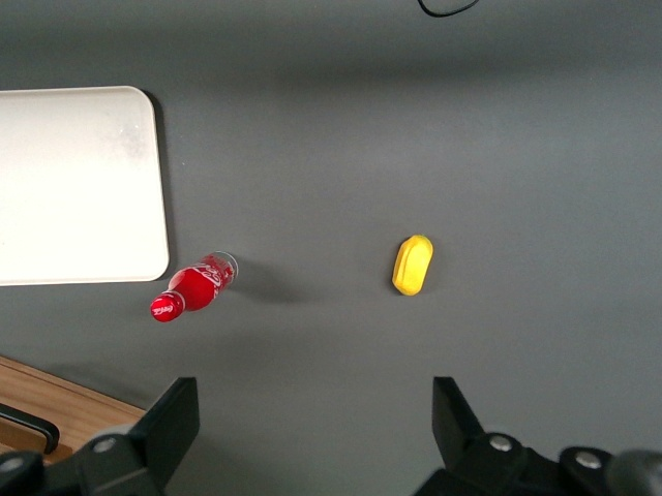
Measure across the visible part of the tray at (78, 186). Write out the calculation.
Physical size ≈ 27.2 cm
Opposite edges: (78, 88), (85, 282)
Apparent size = √((85 - 78)² + (282 - 88)²) = 194 px
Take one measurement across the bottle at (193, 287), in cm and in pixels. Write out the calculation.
Physical size ≈ 5.3 cm
Opposite edges: (178, 271), (209, 304)
Apparent size = √((209 - 178)² + (304 - 271)²) = 45 px
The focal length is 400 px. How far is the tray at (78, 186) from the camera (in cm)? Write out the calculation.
Distance = focal length × physical size / apparent size = 400 × 27.2 / 194 = 56.1 cm
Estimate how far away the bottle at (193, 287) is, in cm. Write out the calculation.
Distance = focal length × physical size / apparent size = 400 × 5.3 / 45 = 47.1 cm
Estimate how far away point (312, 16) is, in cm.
52.0
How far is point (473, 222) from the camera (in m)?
0.562
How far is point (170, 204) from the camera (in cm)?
56.1
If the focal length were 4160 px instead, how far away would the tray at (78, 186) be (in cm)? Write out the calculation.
Distance = focal length × physical size / apparent size = 4160 × 27.2 / 194 = 583.3 cm
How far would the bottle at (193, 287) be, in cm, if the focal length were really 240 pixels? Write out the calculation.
Distance = focal length × physical size / apparent size = 240 × 5.3 / 45 = 28.3 cm
